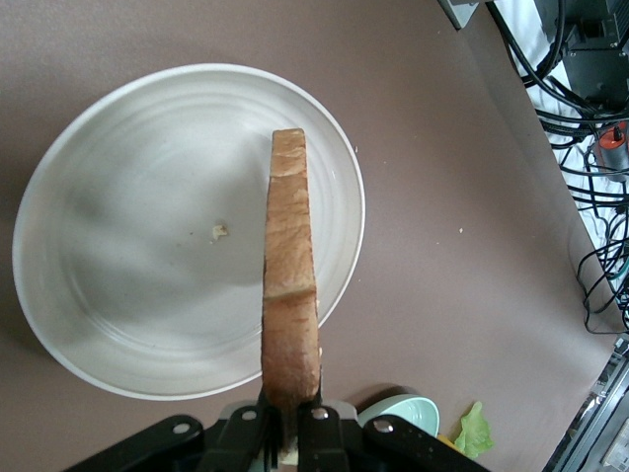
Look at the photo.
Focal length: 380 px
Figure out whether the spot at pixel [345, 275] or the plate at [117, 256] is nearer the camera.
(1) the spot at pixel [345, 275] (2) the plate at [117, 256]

(2)

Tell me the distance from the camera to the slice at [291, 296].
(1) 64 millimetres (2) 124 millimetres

(2)

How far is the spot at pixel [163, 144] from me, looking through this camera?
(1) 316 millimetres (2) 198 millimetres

(2)

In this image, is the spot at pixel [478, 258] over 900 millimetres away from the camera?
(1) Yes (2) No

(2)

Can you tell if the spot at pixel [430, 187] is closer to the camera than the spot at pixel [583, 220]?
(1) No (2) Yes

(2)

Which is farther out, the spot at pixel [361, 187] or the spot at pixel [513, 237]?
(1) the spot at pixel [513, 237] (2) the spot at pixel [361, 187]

(1)

